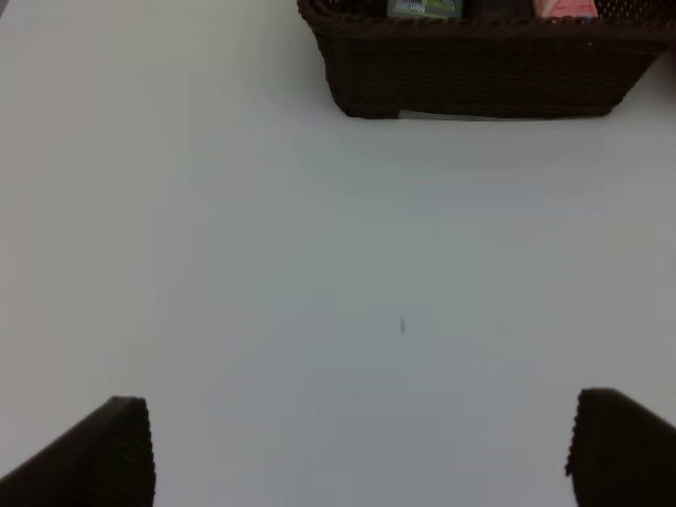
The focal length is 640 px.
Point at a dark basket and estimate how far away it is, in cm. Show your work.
Position in the image: (475, 74)
Edges: (323, 59), (655, 59)
Span in the image = 655 − 323 = 332 px
True span ≈ 24.7 cm
Depth = focal length × true span ÷ span in the image = 640 × 24.7 ÷ 332 = 47.6 cm
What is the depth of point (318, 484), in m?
0.358
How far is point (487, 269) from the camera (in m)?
0.449
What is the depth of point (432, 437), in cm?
37.7
